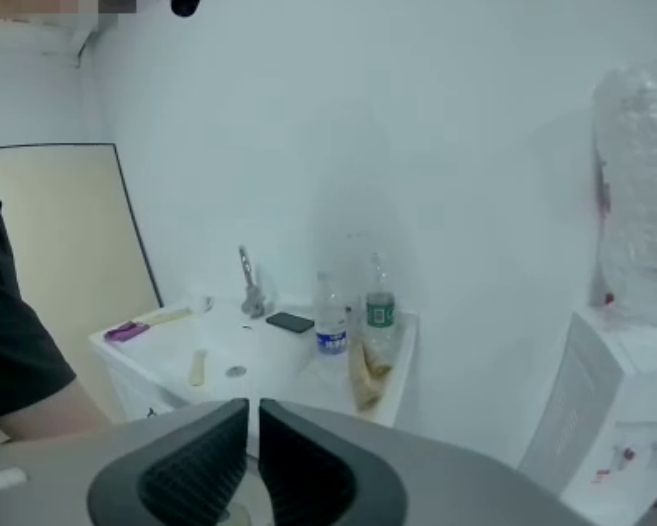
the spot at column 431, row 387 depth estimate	71.6 cm
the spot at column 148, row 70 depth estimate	86.7 cm
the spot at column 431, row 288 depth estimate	66.9 cm
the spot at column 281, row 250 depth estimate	81.7 cm
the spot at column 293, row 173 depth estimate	74.3 cm
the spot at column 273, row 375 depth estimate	64.3 cm
